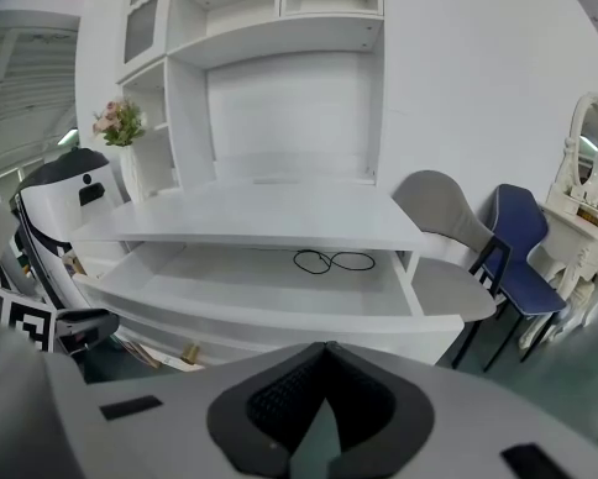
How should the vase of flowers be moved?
Gently, keeping it upright
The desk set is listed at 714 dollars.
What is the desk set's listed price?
714 dollars
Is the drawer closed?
No, it's open
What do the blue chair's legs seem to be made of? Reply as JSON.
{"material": "metal"}
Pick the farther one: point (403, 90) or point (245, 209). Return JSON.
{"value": "point (403, 90)"}
